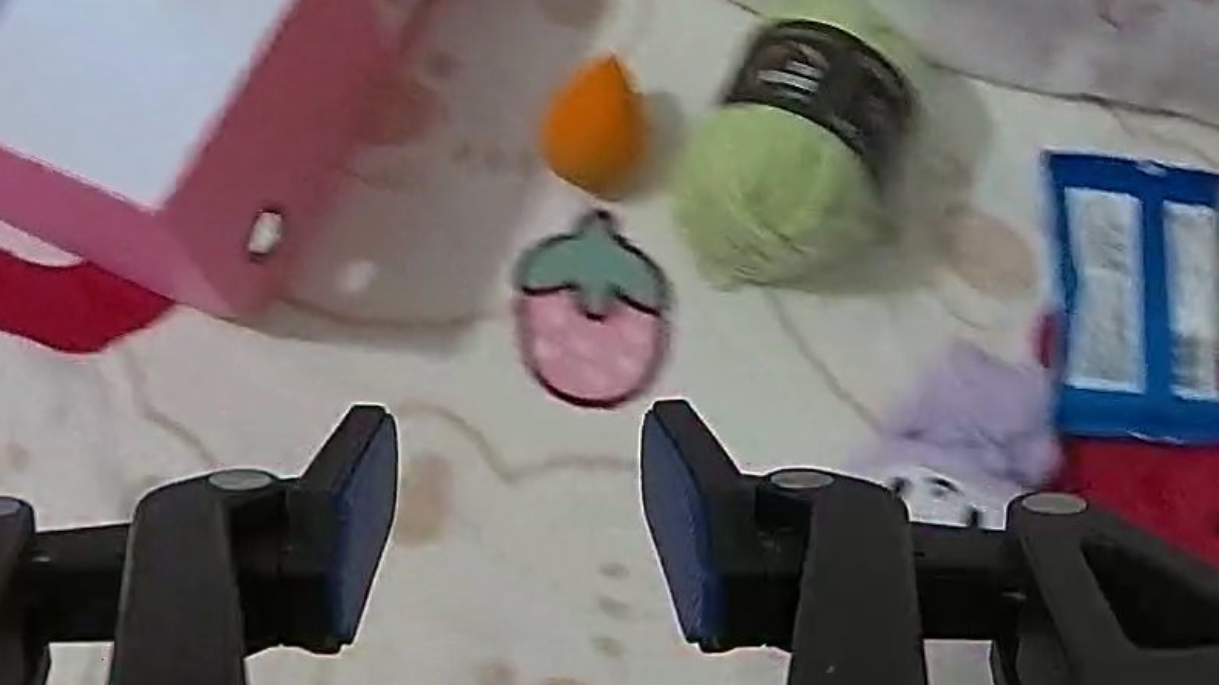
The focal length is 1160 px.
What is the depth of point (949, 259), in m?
0.40
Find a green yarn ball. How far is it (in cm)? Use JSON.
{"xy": [793, 133], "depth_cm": 36.1}
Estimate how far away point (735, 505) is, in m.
0.10
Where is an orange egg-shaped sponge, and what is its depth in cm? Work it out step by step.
Position in the image: (596, 114)
Edge pixels: (571, 184), (628, 69)
Size in pixels = sqrt((628 - 571)^2 + (184 - 69)^2) = 128 px
True size: about 4.6 cm
Depth = focal length * true size / size in pixels = 1160 * 4.6 / 128 = 41.7 cm
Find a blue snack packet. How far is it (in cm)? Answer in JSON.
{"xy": [1136, 295], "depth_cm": 36.6}
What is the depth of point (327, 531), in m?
0.09
